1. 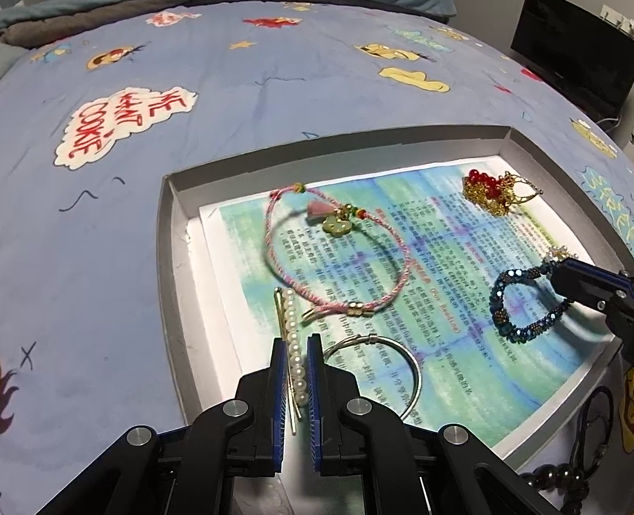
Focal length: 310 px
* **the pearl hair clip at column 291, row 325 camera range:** 5 inches
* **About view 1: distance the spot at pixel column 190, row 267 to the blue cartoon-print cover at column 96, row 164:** 6 inches
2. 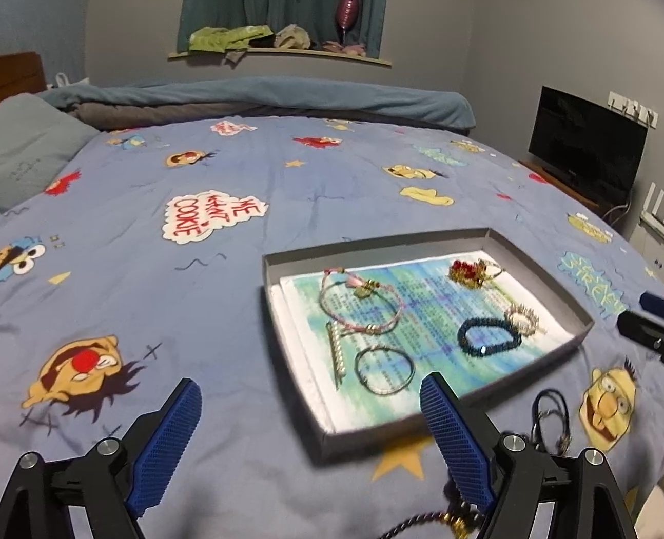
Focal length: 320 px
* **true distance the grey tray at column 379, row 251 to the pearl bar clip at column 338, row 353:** 6 inches
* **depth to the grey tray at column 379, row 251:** 13 inches
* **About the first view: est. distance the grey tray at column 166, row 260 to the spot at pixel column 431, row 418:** 5 inches
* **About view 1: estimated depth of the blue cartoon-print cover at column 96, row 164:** 8 inches
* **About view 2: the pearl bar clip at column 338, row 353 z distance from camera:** 9 inches
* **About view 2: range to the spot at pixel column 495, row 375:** 9 inches
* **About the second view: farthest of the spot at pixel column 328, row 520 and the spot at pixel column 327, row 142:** The spot at pixel column 327, row 142
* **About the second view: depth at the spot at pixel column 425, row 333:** 10 inches
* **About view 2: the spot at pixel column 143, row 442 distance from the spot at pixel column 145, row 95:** 50 inches
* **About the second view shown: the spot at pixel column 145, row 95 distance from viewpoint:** 35 inches
